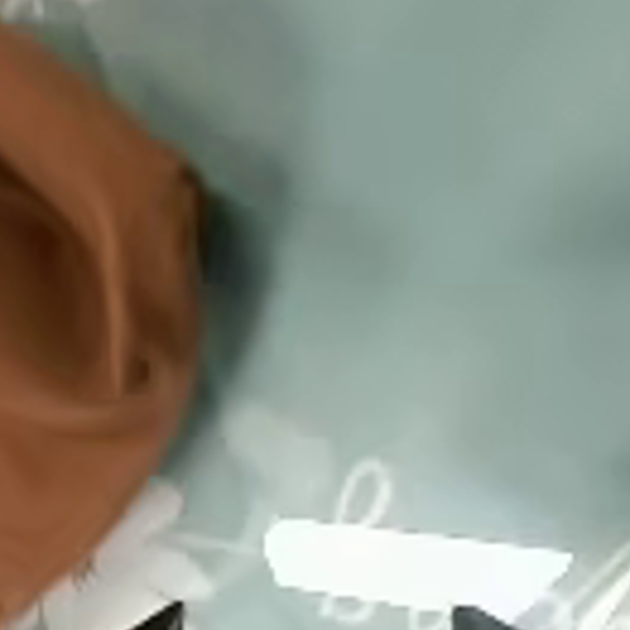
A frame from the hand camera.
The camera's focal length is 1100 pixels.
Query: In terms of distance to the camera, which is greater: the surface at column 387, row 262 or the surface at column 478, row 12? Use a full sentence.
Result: Between the surface at column 387, row 262 and the surface at column 478, row 12, the greater distance from the camera belongs to the surface at column 387, row 262.
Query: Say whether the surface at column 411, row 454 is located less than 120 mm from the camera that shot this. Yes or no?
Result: No
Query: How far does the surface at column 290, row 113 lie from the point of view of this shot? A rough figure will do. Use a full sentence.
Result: The surface at column 290, row 113 sits 184 mm from the camera.
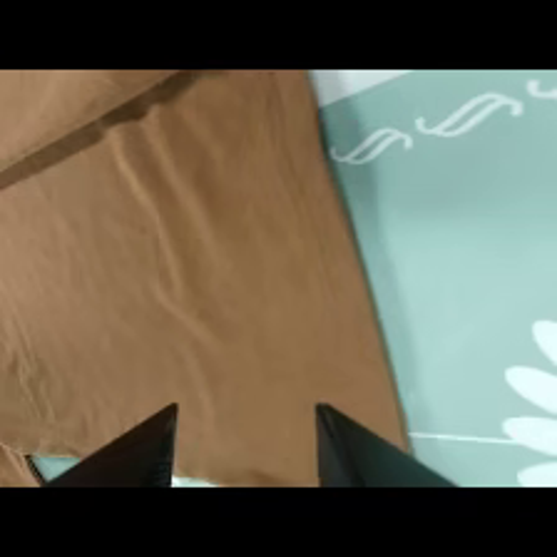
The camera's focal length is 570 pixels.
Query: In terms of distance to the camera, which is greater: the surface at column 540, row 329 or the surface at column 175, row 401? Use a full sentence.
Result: Between the surface at column 540, row 329 and the surface at column 175, row 401, the greater distance from the camera belongs to the surface at column 175, row 401.
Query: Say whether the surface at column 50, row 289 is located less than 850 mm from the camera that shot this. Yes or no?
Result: Yes
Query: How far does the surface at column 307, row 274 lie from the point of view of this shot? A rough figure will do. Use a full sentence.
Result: The surface at column 307, row 274 sits 253 mm from the camera.
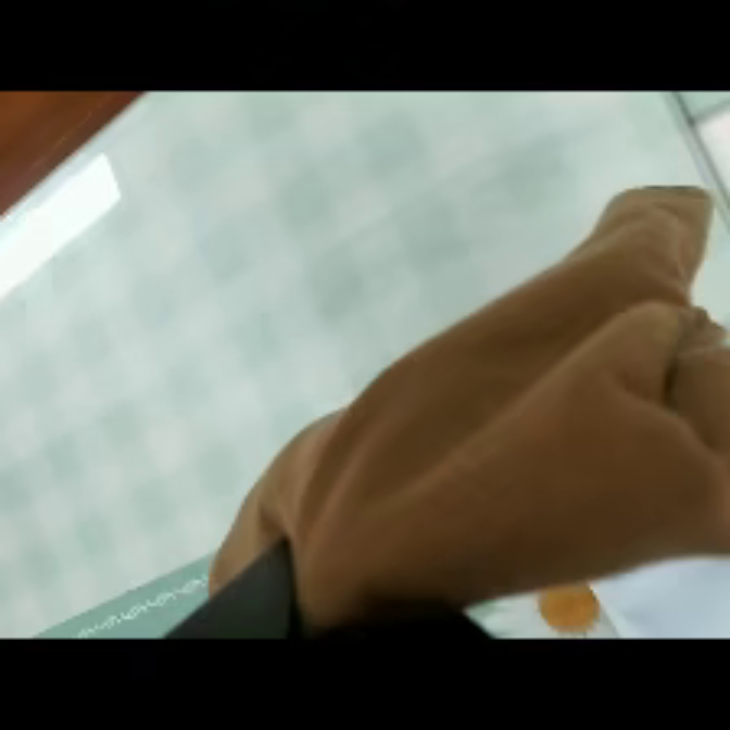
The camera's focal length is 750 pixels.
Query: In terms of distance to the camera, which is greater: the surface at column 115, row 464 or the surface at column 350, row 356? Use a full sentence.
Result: Between the surface at column 115, row 464 and the surface at column 350, row 356, the greater distance from the camera belongs to the surface at column 115, row 464.
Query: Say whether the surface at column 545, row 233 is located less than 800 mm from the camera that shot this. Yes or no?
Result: Yes
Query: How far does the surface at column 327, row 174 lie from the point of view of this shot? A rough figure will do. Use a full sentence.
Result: The surface at column 327, row 174 sits 571 mm from the camera.
